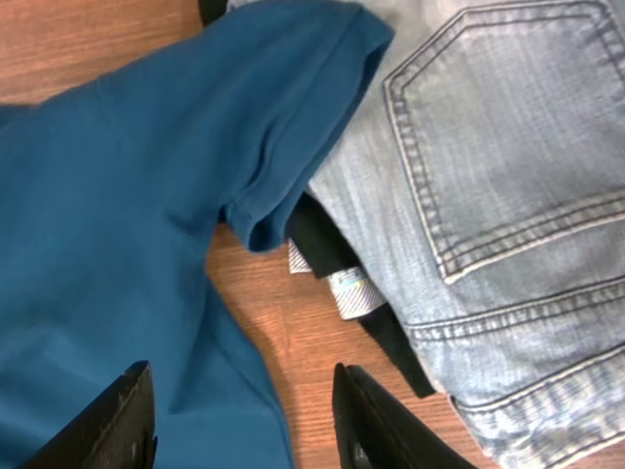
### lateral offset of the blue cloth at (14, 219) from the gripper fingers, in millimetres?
left: 152

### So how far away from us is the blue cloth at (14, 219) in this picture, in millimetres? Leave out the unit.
285

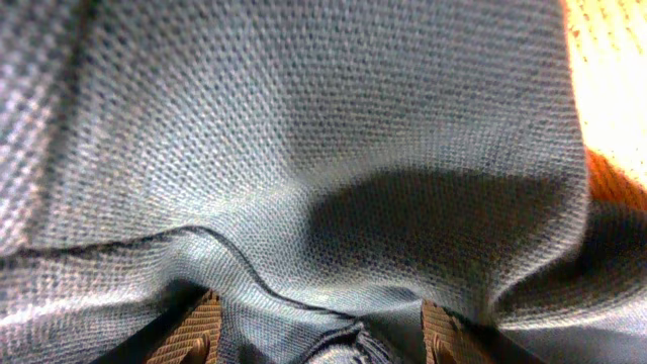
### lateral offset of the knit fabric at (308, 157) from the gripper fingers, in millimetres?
left: 2

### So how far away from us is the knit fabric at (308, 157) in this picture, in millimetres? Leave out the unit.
66

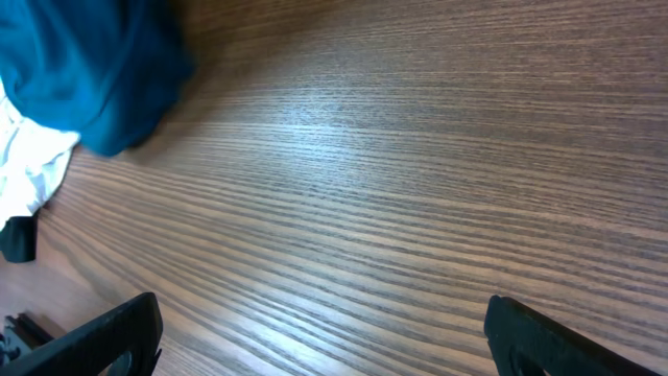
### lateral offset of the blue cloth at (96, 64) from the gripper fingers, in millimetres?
left: 181

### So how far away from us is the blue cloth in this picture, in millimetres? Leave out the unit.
257

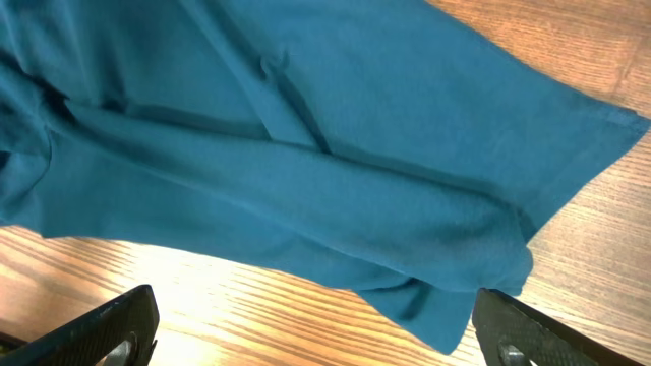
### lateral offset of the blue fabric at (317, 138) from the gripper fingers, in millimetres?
left: 5

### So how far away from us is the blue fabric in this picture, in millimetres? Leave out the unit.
290

